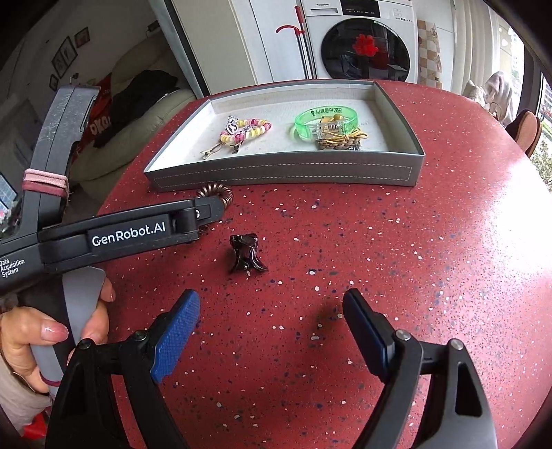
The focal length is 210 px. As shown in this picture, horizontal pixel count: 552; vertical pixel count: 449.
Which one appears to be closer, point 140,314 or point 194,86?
point 140,314

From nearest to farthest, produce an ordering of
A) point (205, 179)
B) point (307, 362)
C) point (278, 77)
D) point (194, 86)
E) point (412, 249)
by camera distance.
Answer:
point (307, 362)
point (412, 249)
point (205, 179)
point (194, 86)
point (278, 77)

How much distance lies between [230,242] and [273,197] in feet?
0.228

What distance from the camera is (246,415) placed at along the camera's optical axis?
0.096 meters

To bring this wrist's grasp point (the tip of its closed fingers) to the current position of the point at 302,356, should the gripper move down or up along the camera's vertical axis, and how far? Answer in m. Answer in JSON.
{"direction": "down", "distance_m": 0.036}

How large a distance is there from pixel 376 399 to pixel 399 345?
0.058 meters

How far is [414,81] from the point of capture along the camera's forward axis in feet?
2.433

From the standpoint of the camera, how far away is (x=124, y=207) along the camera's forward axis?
0.258 metres

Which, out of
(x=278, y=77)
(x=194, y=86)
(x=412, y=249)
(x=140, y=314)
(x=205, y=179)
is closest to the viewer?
(x=412, y=249)

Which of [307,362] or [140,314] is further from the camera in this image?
[140,314]

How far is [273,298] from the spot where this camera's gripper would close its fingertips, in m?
0.010

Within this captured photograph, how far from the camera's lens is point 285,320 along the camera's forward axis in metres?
0.128

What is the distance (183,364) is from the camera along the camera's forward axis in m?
0.122

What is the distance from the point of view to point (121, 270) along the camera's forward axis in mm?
186

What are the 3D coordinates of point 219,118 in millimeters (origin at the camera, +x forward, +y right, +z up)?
(324, -88, 206)

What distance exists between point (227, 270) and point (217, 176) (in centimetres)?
9.7

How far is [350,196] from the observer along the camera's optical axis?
16.9cm

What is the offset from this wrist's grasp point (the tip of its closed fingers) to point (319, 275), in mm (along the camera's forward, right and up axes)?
(10, 32, 10)

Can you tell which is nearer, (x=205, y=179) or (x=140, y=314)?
(x=140, y=314)

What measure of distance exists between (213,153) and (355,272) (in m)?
0.219

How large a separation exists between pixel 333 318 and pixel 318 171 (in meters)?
0.117

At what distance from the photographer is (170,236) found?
9.1 centimetres

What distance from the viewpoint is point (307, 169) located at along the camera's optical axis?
0.173 metres

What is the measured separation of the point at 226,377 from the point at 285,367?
4.0 centimetres

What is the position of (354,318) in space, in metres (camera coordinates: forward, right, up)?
(0.095, 0.042, -0.042)

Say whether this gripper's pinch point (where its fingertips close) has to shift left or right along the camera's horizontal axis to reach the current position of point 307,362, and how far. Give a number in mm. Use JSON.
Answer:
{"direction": "right", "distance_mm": 21}

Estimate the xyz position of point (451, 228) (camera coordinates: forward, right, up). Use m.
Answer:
(0.128, 0.150, 0.007)
